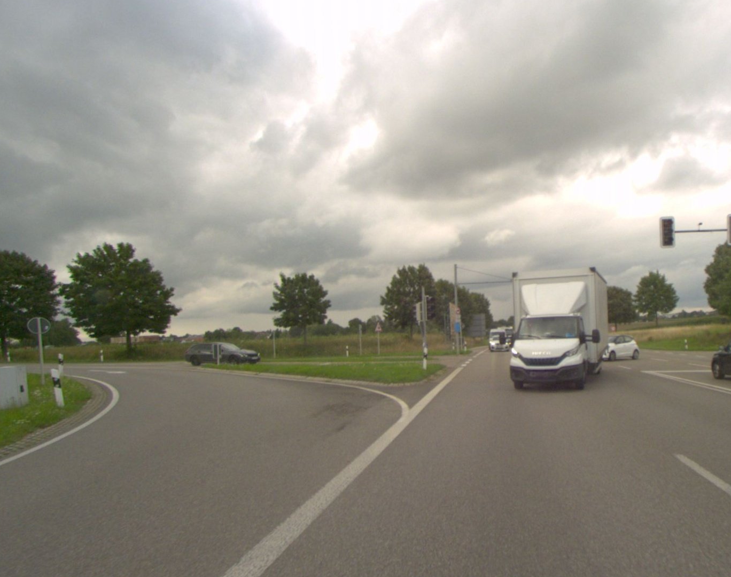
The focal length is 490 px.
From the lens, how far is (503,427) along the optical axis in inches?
324

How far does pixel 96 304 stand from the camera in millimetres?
50510

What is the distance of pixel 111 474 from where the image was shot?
7481 mm

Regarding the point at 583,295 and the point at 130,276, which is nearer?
the point at 583,295

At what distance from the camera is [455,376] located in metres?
18.8

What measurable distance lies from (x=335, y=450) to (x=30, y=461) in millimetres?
4806

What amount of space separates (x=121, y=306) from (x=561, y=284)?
44509mm

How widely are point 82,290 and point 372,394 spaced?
43.1 metres

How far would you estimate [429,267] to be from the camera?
216 ft

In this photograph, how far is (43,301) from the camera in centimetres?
6197

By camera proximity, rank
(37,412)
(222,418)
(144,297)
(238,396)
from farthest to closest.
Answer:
(144,297) → (238,396) → (37,412) → (222,418)

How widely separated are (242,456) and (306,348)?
4629 cm

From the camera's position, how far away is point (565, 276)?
1444cm

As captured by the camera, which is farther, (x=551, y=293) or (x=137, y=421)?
(x=551, y=293)

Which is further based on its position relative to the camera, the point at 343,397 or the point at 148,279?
the point at 148,279

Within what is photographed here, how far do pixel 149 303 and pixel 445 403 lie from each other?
1782 inches

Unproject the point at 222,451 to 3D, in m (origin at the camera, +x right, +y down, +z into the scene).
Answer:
(-2.12, 2.60, 8.27)

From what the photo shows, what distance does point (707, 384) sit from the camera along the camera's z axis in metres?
12.5

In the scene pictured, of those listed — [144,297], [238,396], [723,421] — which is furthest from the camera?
[144,297]

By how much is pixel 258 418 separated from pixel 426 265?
56166 millimetres

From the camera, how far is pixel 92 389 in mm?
20148

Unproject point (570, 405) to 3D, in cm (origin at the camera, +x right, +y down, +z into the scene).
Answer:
(465, 263, 1010)

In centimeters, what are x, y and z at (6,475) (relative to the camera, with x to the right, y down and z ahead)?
(-479, 268, 806)
